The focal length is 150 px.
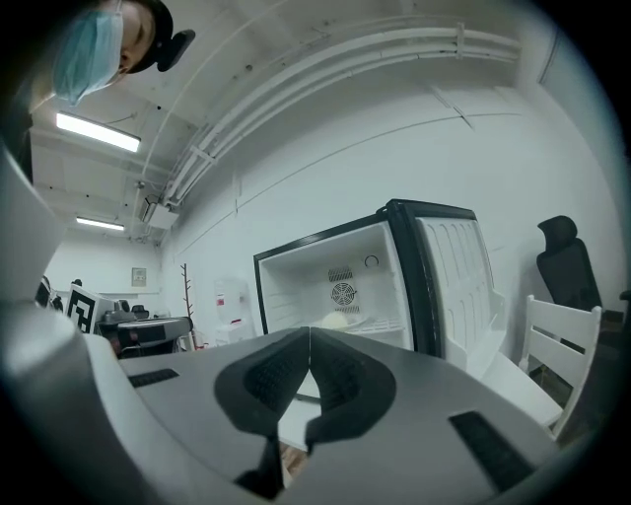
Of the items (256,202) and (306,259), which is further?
(256,202)

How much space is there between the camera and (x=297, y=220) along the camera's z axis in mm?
1170

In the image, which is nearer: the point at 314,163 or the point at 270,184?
the point at 314,163

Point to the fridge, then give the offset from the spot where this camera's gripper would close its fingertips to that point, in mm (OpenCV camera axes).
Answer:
[339, 280], offset (110, 49, 426)

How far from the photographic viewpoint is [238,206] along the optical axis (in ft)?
5.176

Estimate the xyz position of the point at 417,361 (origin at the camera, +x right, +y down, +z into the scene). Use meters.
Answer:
(0.052, 0.053, 0.054)

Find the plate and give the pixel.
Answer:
(335, 321)

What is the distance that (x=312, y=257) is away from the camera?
49.1cm

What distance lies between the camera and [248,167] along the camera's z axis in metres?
1.590

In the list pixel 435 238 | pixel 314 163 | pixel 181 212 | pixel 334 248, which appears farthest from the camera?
pixel 181 212

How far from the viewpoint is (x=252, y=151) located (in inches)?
63.00

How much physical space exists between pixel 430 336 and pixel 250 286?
4.566 ft

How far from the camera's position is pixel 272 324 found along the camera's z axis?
16.36 inches

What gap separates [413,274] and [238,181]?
6.643 ft

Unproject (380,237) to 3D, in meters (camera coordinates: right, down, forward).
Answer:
(0.172, -0.039, 0.351)

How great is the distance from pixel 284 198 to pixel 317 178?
346 mm

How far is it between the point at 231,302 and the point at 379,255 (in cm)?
137.1

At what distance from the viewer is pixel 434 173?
740mm

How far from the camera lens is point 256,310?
4.278 feet
